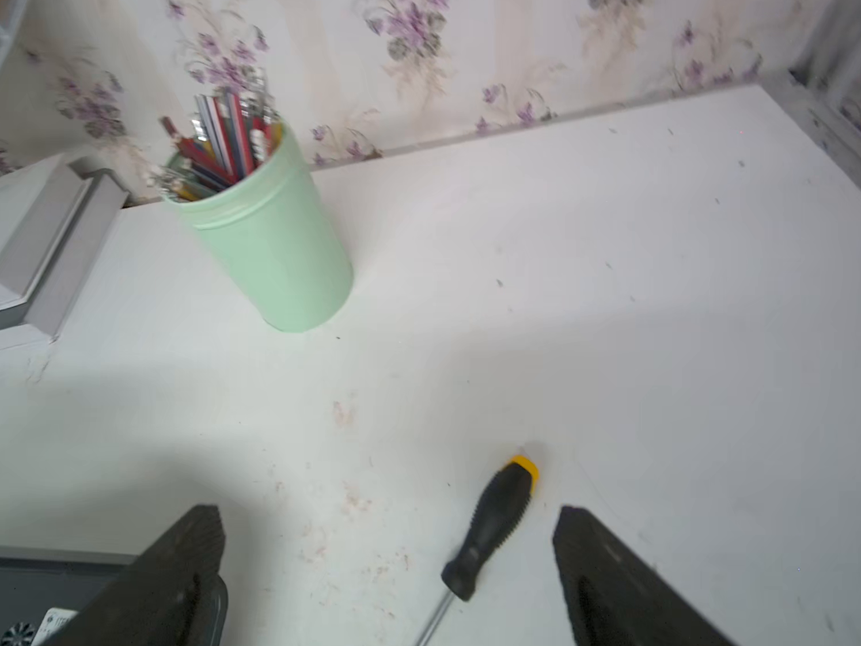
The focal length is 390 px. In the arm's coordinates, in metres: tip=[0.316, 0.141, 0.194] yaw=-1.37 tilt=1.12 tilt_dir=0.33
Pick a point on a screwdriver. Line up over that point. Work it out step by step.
Screwdriver: at (487, 532)
Where the gripper would land: (454, 582)
Error right in the image ≈ 0.023 m
Error up in the image ≈ 0.023 m
Image right, in the arm's axes = (cos(yaw), sin(yaw)) = (cos(-1.37), sin(-1.37)) = (0.199, -0.980)
Image up, in the arm's axes = (-sin(yaw), cos(yaw)) = (0.980, 0.199)
Move = error right × image right + error up × image up = 0.023 × (0.199, -0.980) + 0.023 × (0.980, 0.199) = (0.027, -0.018) m
New position = tip + move = (0.316, 0.141) + (0.027, -0.018) = (0.343, 0.123) m
Length of the move = √(0.027² + (-0.018)²) = 0.032 m
Lined up to begin with (within 0.02 m)? 0.032 ≥ 0.02, so no
